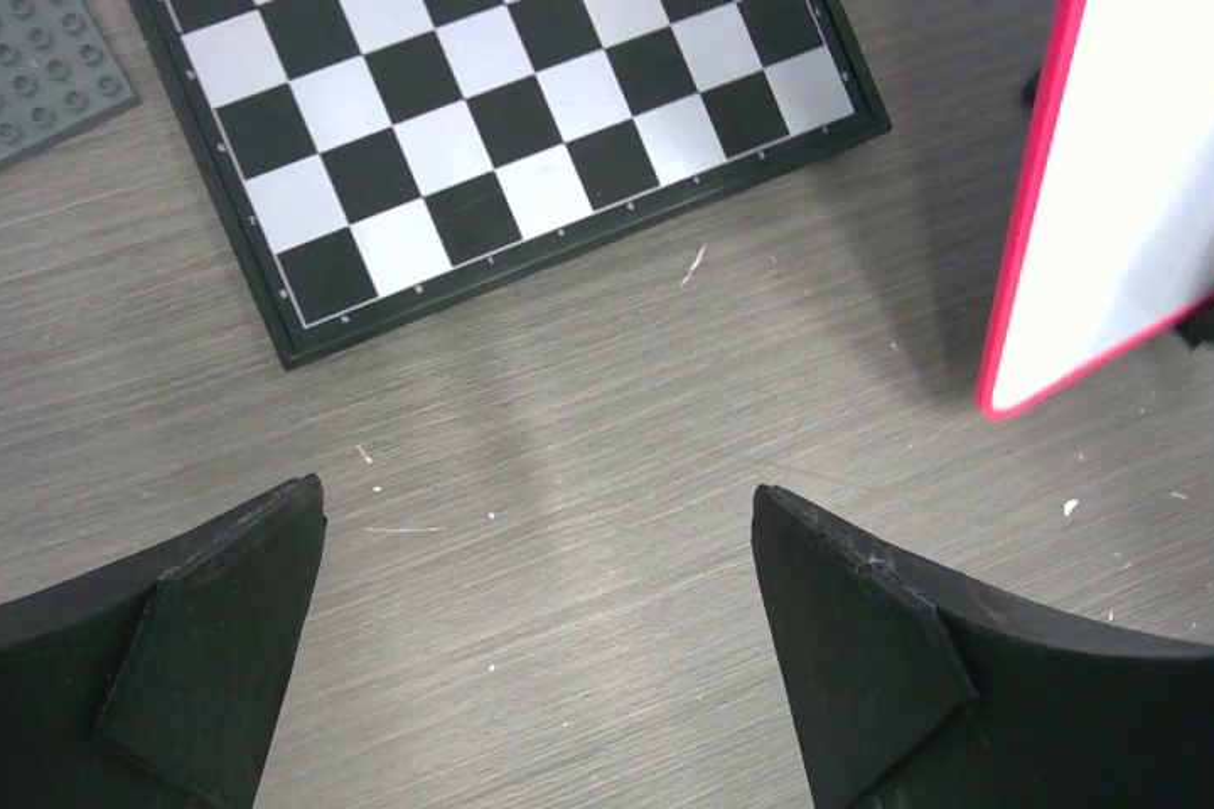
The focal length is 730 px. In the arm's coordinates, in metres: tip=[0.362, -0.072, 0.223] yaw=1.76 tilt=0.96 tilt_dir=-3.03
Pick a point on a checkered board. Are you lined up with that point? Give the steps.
Checkered board: at (440, 139)
Where the gripper would land if it went straight down: (495, 481)
Gap right in the image ≈ -0.026 m
Gap up in the image ≈ 0.157 m
Image right, in the arm's axes = (cos(yaw), sin(yaw)) = (cos(1.76), sin(1.76)) = (-0.188, 0.982)
Image up, in the arm's axes = (-sin(yaw), cos(yaw)) = (-0.982, -0.188)
Move = gap right × image right + gap up × image up = -0.026 × (-0.188, 0.982) + 0.157 × (-0.982, -0.188) = (-0.149, -0.055) m
Goal = tip + move = (0.362, -0.072) + (-0.149, -0.055) = (0.213, -0.127) m
Distance to move = √((-0.149)² + (-0.055)²) = 0.159 m
Lined up (within 0.02 m)? 0.159 ≥ 0.02, so no
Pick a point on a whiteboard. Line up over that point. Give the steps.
Whiteboard: at (1135, 223)
Where the gripper would land if it went straight down: (495, 481)
Gap right in the image ≈ 0.262 m
Gap up in the image ≈ 0.106 m
Image right, in the arm's axes = (cos(yaw), sin(yaw)) = (cos(1.76), sin(1.76)) = (-0.188, 0.982)
Image up, in the arm's axes = (-sin(yaw), cos(yaw)) = (-0.982, -0.188)
Move = gap right × image right + gap up × image up = 0.262 × (-0.188, 0.982) + 0.106 × (-0.982, -0.188) = (-0.153, 0.237) m
Goal = tip + move = (0.362, -0.072) + (-0.153, 0.237) = (0.209, 0.165) m
Distance to move = √((-0.153)² + 0.237²) = 0.282 m
Lined up to begin with (within 0.02 m)? 0.282 ≥ 0.02, so no
